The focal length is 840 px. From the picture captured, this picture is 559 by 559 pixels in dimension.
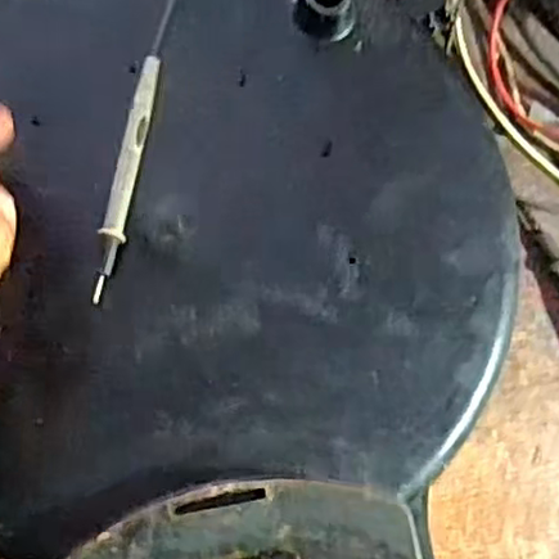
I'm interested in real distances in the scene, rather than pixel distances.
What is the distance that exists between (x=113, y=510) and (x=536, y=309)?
29.0cm

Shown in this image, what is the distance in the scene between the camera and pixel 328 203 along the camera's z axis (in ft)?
1.362

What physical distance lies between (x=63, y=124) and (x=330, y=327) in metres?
0.166

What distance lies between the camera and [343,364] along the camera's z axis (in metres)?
0.397

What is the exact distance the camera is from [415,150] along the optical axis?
429 mm

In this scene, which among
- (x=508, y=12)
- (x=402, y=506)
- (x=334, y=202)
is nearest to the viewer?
(x=402, y=506)

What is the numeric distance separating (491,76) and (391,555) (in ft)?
1.056

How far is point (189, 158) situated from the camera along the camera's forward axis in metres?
0.415

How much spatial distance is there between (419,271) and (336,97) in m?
0.098

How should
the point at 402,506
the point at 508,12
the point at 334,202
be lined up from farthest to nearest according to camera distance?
the point at 508,12 > the point at 334,202 > the point at 402,506

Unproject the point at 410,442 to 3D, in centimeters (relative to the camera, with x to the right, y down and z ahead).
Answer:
(6.1, 7.7, 39.5)

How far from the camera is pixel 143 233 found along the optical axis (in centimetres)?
40.4

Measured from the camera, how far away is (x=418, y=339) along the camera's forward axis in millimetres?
402

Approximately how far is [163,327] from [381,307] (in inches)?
4.06

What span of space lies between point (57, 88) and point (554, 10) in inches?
12.56

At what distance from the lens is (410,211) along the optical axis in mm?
419

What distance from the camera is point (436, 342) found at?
0.403 meters

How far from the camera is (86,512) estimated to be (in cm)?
39.1

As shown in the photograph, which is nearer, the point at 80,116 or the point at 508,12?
the point at 80,116

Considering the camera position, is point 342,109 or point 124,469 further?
point 342,109

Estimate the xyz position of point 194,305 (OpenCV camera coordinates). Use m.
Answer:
(-0.041, 0.013, 0.396)

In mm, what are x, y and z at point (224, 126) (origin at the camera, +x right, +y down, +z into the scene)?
(-28, -75, 421)

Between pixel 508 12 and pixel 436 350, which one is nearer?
pixel 436 350
